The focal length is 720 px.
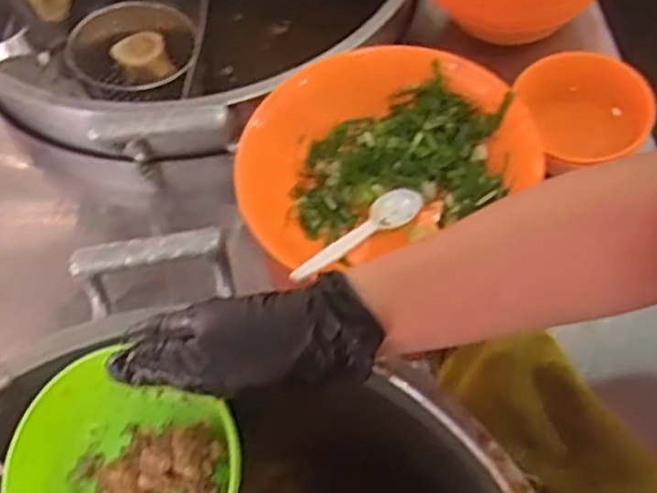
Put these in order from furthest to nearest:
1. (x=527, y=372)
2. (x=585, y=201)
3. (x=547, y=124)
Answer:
(x=547, y=124) → (x=527, y=372) → (x=585, y=201)

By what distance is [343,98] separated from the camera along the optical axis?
1.964 ft

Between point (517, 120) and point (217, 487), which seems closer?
point (217, 487)

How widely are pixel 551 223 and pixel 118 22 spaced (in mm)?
517

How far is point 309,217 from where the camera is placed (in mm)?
565

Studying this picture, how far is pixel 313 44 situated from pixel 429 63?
422 millimetres

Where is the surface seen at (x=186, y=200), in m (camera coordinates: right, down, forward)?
(-0.128, -0.042, 0.660)

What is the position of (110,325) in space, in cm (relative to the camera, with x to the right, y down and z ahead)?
(-14.7, 5.3, 49.6)

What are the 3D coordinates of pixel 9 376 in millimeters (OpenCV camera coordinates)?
(-205, 84, 477)

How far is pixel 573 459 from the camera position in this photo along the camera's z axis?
1.497ft

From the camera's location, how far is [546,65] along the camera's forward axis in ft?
1.87

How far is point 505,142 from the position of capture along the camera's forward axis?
55.8 centimetres

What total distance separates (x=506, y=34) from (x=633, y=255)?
1.085 feet

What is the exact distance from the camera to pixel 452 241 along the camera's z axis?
0.38 metres

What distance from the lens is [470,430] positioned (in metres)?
0.42

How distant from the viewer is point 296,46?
965 millimetres

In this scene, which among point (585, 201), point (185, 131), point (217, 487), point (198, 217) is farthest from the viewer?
point (198, 217)

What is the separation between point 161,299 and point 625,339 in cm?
34.6

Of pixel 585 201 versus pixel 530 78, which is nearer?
pixel 585 201

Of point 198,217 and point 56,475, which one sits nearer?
point 56,475

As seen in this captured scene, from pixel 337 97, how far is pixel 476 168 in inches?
5.12

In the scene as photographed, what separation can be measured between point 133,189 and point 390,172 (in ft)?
0.83

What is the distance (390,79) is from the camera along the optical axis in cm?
58.7
